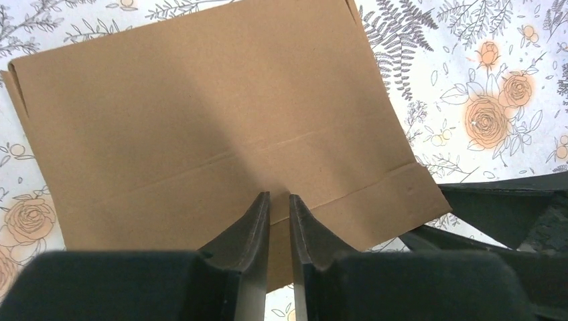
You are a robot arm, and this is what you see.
finger-to-floral cloth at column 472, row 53 gap (centimetres): 20.7
